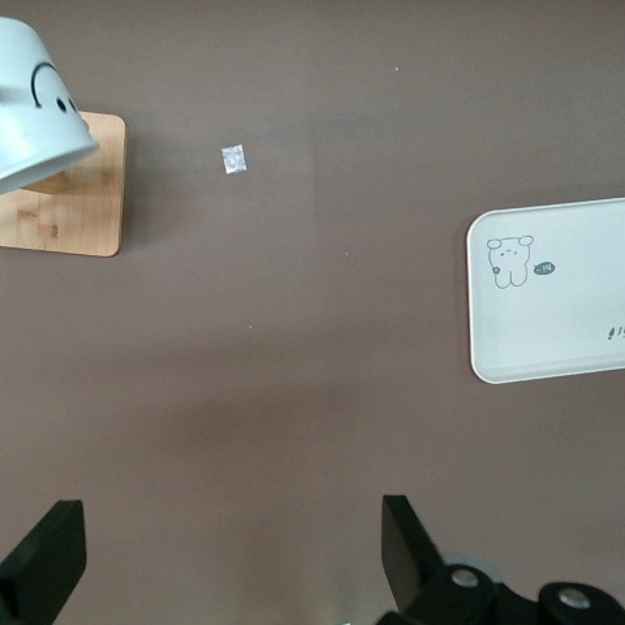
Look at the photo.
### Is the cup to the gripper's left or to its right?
Left, I think.

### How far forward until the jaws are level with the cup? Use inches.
Something like 6.0 in.

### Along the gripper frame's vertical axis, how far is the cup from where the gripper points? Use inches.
Roughly 6.5 in up.

